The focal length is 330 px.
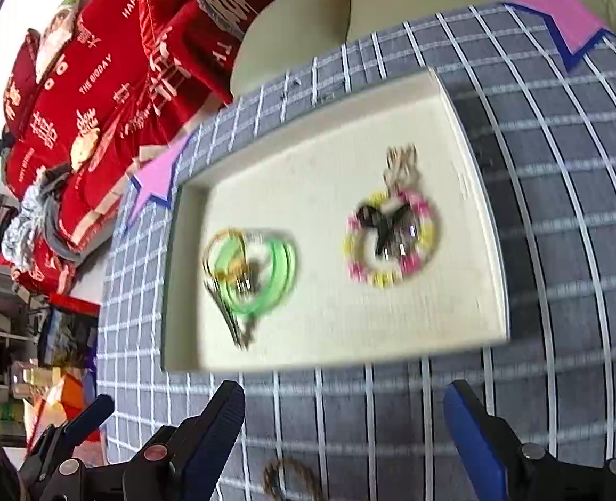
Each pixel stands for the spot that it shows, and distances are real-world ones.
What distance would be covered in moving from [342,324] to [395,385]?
55 mm

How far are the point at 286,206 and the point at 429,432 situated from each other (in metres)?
0.21

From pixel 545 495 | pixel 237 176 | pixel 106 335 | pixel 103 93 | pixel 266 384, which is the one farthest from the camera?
pixel 103 93

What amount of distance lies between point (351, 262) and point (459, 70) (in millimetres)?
200

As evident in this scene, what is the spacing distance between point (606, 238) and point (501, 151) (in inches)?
3.74

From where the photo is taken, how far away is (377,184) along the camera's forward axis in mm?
240

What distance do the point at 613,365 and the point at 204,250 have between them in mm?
360

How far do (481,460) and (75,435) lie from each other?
19.7cm

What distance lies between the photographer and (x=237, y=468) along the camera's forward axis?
0.763 feet

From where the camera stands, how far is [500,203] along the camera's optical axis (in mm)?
187

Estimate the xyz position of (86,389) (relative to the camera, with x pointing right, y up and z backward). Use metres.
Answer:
(-0.525, -0.290, -0.581)

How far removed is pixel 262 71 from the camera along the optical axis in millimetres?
532

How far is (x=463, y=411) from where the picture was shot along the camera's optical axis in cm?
8.4

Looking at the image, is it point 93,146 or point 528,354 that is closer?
point 528,354

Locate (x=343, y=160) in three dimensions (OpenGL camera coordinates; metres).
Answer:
(0.028, 0.076, -0.266)

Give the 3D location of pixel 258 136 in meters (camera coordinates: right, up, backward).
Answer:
(-0.048, 0.108, -0.297)

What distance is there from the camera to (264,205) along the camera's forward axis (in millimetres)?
300

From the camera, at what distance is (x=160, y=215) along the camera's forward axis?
0.42 meters

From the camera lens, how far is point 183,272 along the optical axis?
324 millimetres

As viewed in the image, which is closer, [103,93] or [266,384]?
[266,384]

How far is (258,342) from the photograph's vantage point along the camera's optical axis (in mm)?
255

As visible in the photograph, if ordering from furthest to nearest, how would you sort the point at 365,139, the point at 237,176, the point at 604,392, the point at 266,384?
the point at 237,176
the point at 365,139
the point at 266,384
the point at 604,392

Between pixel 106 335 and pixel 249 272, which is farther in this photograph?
pixel 106 335
